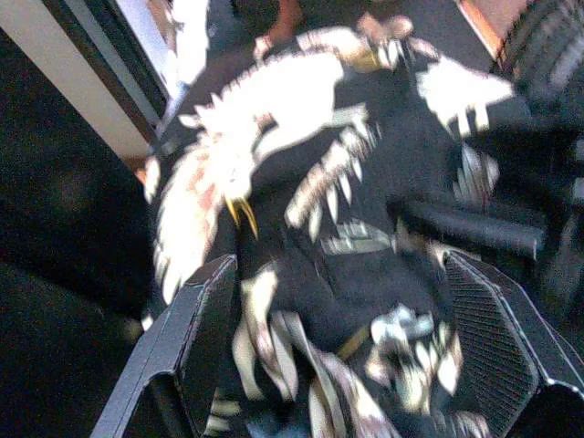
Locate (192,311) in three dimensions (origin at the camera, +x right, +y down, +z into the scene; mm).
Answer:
(-22, 21, 82)

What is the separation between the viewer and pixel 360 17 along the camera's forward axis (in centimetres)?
113.1

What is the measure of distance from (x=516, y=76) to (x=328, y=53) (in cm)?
26.2

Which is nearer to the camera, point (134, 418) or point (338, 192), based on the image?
point (134, 418)

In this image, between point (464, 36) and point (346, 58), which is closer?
point (346, 58)

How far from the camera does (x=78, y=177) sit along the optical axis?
202 millimetres

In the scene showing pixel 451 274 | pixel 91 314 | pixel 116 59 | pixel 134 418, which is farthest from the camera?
pixel 116 59

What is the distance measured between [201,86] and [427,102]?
16.9 cm

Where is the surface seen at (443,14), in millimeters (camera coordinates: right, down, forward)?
(440, -604, 1092)

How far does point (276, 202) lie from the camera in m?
0.19

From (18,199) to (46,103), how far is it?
0.207ft

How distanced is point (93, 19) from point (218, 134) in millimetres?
755

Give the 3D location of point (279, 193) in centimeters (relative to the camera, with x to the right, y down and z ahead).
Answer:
(-0.8, -1.2, 18.9)

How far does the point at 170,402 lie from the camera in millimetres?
70

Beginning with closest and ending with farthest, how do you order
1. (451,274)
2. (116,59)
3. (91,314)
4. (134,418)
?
(134,418)
(451,274)
(91,314)
(116,59)

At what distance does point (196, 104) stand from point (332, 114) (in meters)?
0.12

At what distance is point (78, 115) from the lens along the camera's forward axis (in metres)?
0.22

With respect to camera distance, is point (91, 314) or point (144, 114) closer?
point (91, 314)

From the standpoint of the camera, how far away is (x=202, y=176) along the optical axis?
20.7cm

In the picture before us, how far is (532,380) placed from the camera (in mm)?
68

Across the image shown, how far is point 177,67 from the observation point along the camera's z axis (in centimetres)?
105.4

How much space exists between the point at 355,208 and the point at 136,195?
0.15 m

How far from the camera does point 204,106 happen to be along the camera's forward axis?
0.27 metres
